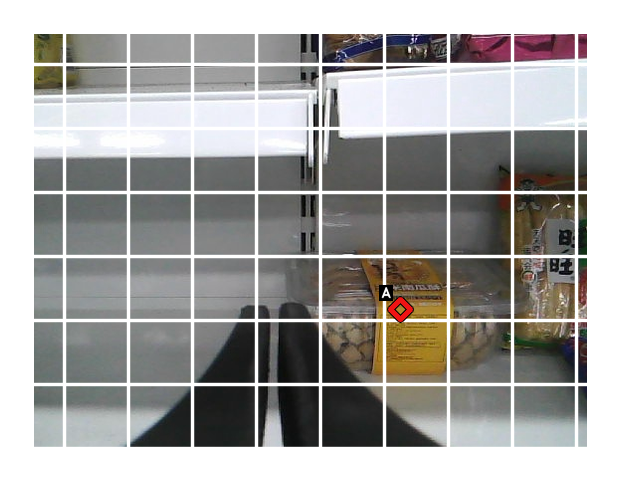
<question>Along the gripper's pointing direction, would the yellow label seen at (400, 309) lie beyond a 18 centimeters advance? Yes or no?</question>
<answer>Yes</answer>
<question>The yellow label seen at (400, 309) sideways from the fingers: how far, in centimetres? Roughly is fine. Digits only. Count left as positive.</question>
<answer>-13</answer>
